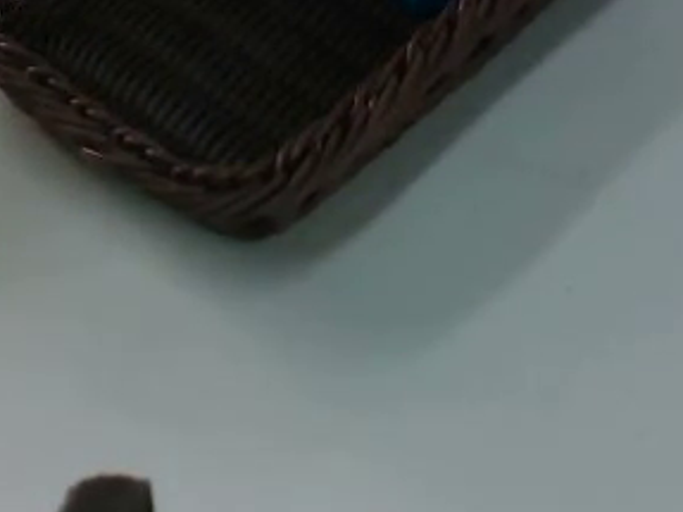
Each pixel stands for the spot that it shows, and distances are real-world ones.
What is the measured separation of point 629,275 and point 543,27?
121 mm

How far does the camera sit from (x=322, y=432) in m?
0.448

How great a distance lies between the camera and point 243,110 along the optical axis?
523 mm

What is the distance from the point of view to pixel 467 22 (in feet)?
1.542

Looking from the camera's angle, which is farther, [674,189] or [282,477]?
[674,189]

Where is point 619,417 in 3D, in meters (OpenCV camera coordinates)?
(0.084, 0.049, 0.454)

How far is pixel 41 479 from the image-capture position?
0.437 metres

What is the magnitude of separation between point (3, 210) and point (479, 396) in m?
0.178

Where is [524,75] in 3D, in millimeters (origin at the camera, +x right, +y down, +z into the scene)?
(68, -68, 546)

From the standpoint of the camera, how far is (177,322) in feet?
1.553

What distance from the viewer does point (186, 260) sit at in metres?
0.489

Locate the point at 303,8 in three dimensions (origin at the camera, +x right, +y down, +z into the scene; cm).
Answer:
(-1.4, -9.6, 55.7)

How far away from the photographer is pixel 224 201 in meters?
0.442

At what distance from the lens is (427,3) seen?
1.792 ft

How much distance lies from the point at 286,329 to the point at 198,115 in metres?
0.096

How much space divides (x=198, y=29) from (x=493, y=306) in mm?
162

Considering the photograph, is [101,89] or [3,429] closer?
[3,429]

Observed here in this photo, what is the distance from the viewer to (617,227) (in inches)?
19.68

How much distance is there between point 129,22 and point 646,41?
19.6 cm

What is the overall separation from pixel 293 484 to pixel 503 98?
17.7 centimetres
